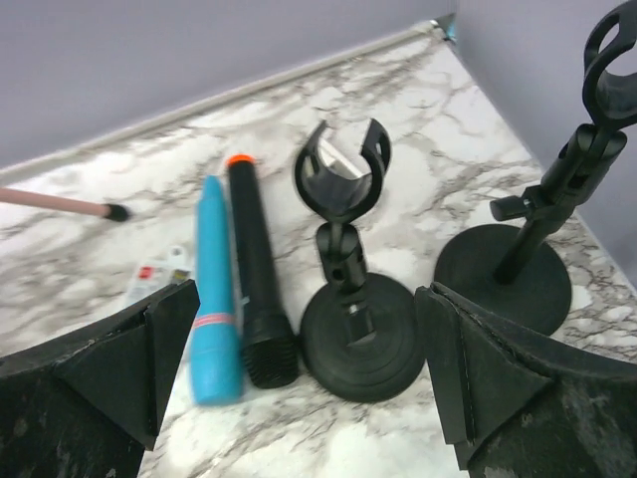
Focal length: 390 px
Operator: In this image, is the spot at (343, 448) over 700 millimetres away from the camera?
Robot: No
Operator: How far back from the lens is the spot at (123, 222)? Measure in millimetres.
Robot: 445 millimetres
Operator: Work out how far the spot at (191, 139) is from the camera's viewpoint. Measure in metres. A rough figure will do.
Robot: 0.49 metres
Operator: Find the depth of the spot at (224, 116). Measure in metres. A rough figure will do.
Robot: 0.50 metres
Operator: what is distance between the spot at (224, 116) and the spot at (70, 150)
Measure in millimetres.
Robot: 217 millimetres
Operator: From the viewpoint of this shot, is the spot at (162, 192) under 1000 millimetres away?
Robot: Yes
